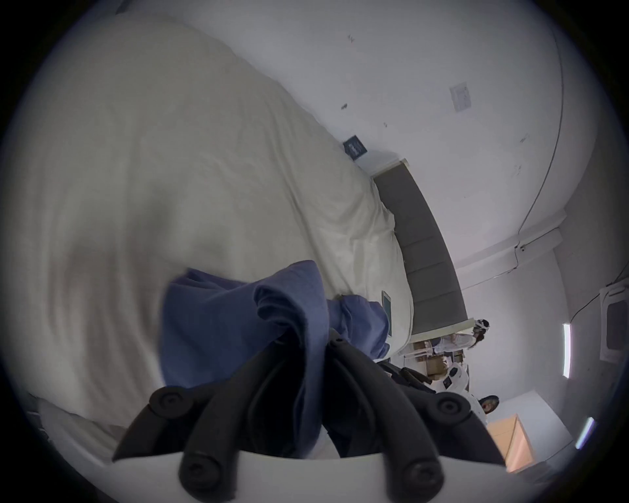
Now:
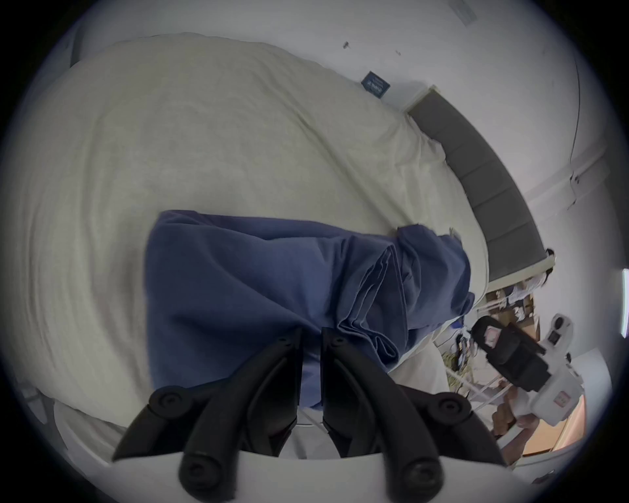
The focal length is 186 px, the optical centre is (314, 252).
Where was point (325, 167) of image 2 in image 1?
[302, 245]
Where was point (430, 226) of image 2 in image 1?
[365, 293]
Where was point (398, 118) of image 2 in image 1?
[364, 186]
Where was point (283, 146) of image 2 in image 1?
[278, 224]
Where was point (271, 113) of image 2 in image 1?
[273, 187]
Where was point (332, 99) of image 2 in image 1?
[317, 170]
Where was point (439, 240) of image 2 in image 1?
[368, 306]
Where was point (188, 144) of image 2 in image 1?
[216, 209]
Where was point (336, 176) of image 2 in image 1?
[307, 253]
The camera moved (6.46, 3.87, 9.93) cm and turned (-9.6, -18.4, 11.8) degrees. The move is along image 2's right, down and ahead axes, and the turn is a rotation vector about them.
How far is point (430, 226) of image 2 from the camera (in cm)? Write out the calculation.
Same point in image 1: (365, 293)
Lens distortion: too large to triangulate
Estimated depth ≈ 35.0 cm
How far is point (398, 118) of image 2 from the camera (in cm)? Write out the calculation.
Same point in image 1: (364, 186)
Lens distortion: too large to triangulate
Estimated depth ≈ 64.7 cm
